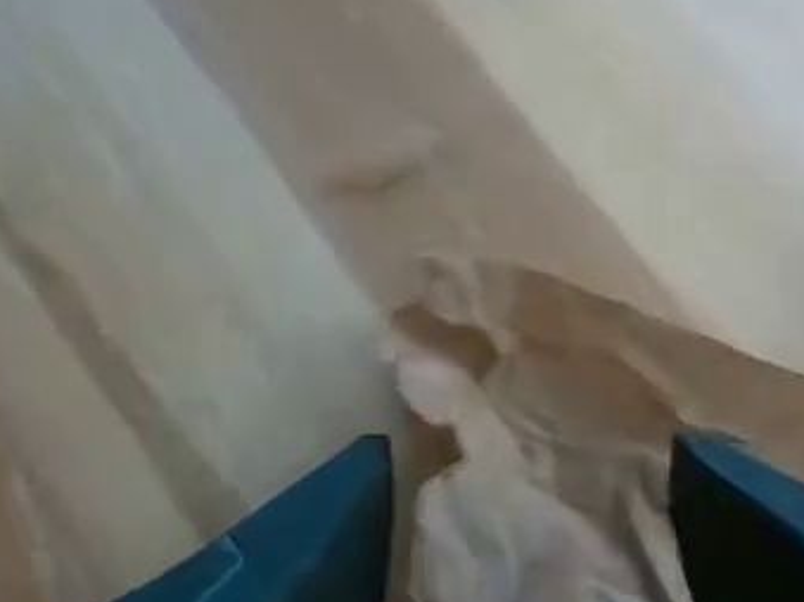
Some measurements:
Operator: How much more must the gripper move forward for its fingers to be level with the crumpled brownish scrap @ <527, 553>? Answer in cm.
Robot: Roughly 0.7 centimeters
Operator: Find the gripper-frame vertical offset from the pointing axis to the crumpled brownish scrap @ <527, 553>. Answer in cm.
Robot: Down 2.0 centimeters
Operator: Measure the sideways offset of the crumpled brownish scrap @ <527, 553> from the jaws. Answer in cm.
Robot: Left 0.1 centimeters
